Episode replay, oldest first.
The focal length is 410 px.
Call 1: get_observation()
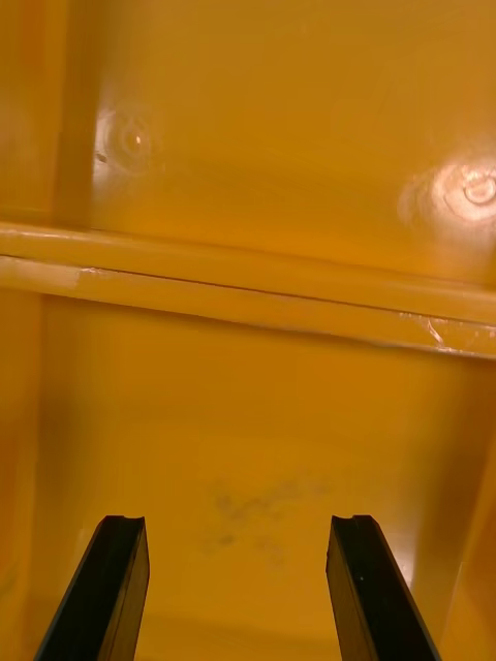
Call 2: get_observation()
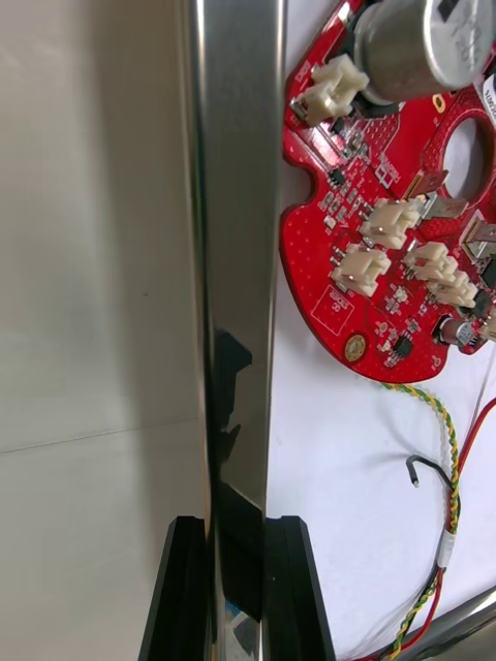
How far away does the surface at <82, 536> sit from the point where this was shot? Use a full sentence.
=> Along the camera's viewing axis, the surface at <82, 536> is 14 centimeters out.
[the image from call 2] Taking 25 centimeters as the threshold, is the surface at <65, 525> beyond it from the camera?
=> no
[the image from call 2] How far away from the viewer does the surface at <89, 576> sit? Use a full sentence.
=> From where the picture was taken, the surface at <89, 576> is about 14 centimeters away.
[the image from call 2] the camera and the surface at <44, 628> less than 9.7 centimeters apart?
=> no
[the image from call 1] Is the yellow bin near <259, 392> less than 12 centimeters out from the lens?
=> no
